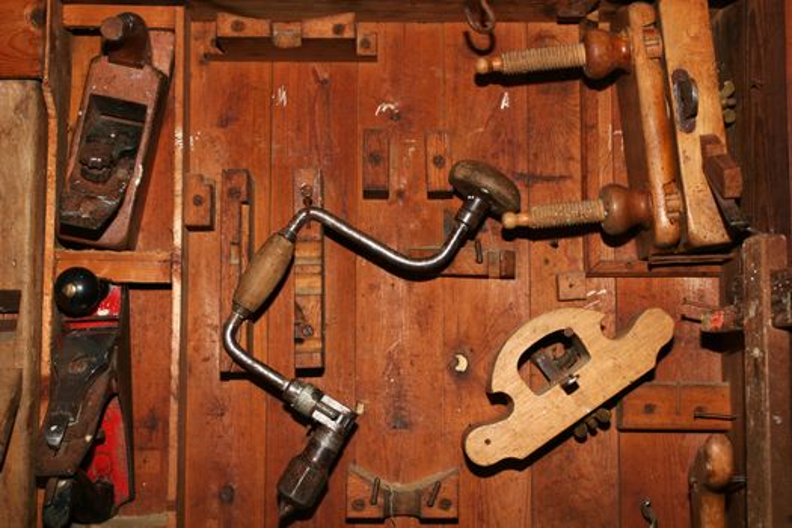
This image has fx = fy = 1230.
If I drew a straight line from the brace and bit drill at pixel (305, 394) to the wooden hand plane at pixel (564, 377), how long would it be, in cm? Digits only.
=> 23.7
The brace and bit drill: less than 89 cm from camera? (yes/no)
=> no
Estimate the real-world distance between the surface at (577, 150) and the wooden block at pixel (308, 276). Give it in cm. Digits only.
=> 28.8
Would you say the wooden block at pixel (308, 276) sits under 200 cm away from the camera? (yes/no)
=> yes
